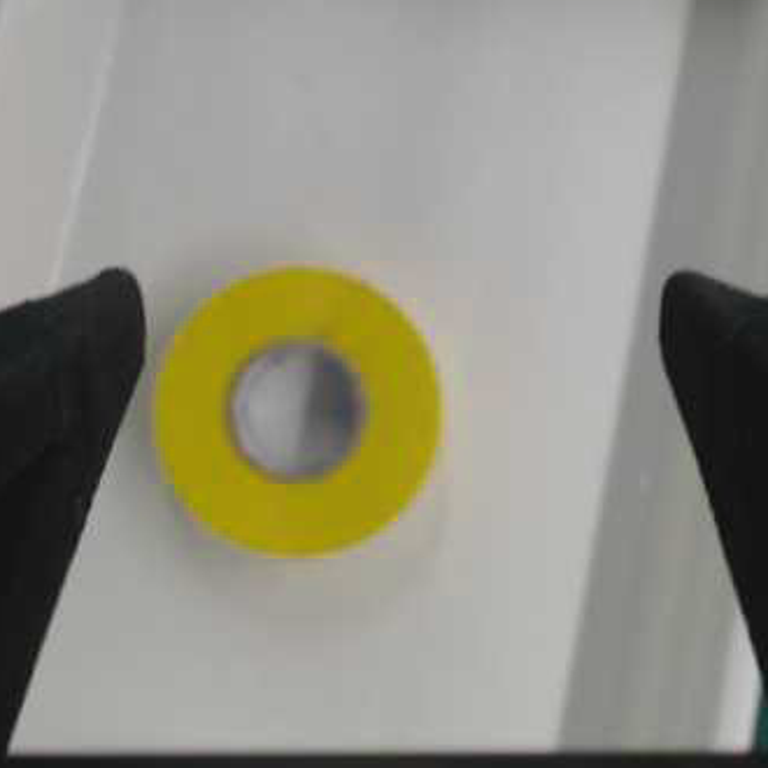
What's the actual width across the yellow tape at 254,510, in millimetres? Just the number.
75
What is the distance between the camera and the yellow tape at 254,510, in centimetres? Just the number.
38.9
